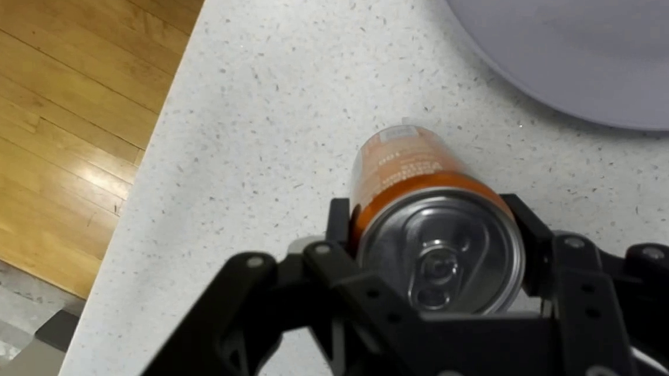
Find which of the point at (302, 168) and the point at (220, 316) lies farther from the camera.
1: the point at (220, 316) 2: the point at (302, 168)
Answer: 2
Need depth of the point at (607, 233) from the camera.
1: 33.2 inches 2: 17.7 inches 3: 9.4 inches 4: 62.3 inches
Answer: 3
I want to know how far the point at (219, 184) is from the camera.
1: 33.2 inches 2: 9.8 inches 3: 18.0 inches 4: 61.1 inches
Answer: 2
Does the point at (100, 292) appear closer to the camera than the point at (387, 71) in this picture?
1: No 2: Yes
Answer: 1
